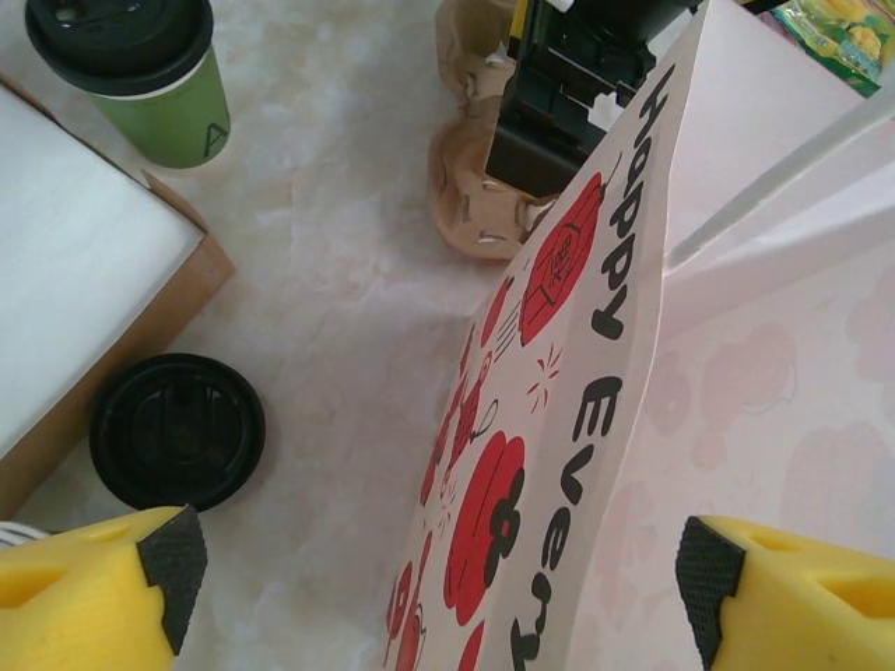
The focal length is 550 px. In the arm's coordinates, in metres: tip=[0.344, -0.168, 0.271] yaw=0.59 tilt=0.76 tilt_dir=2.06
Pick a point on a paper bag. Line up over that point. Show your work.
Paper bag: pixel (588, 421)
Going straight down, the gripper lands at: (399, 519)
Error right in the picture ≈ 0.032 m
Error up in the picture ≈ 0.022 m
Picture right, in the arm's axes = (cos(yaw), sin(yaw)) = (cos(0.59), sin(0.59)) = (0.831, 0.556)
Picture up, in the arm's axes = (-sin(yaw), cos(yaw)) = (-0.556, 0.831)
Move = error right * picture right + error up * picture up = 0.032 * (0.831, 0.556) + 0.022 * (-0.556, 0.831) = (0.014, 0.036) m
Goal = tip + move = (0.344, -0.168) + (0.014, 0.036) = (0.358, -0.132) m
Length of the move = sqrt(0.014^2 + 0.036^2) = 0.039 m
Lined up to begin with (within 0.02 m)? 0.039 >= 0.02, so no
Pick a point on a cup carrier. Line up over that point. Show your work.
Cup carrier: pixel (464, 210)
Going straight down, the gripper lands at: (399, 519)
Error right in the picture ≈ 0.040 m
Error up in the picture ≈ 0.209 m
Picture right, in the arm's axes = (cos(yaw), sin(yaw)) = (cos(0.59), sin(0.59)) = (0.831, 0.556)
Picture up, in the arm's axes = (-sin(yaw), cos(yaw)) = (-0.556, 0.831)
Move = error right * picture right + error up * picture up = 0.040 * (0.831, 0.556) + 0.209 * (-0.556, 0.831) = (-0.083, 0.196) m
Goal = tip + move = (0.344, -0.168) + (-0.083, 0.196) = (0.261, 0.028) m
Length of the move = sqrt((-0.083)^2 + 0.196^2) = 0.213 m
Lined up to begin with (within 0.02 m)? 0.213 >= 0.02, so no
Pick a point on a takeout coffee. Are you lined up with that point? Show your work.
Takeout coffee: pixel (141, 77)
Going straight down, the gripper lands at: (399, 519)
Error right in the picture ≈ -0.139 m
Error up in the picture ≈ 0.210 m
Picture right, in the arm's axes = (cos(yaw), sin(yaw)) = (cos(0.59), sin(0.59)) = (0.831, 0.556)
Picture up, in the arm's axes = (-sin(yaw), cos(yaw)) = (-0.556, 0.831)
Move = error right * picture right + error up * picture up = -0.139 * (0.831, 0.556) + 0.210 * (-0.556, 0.831) = (-0.232, 0.097) m
Goal = tip + move = (0.344, -0.168) + (-0.232, 0.097) = (0.112, -0.071) m
Length of the move = sqrt((-0.232)^2 + 0.097^2) = 0.251 m
Lined up (within 0.02 m)? 0.251 >= 0.02, so no
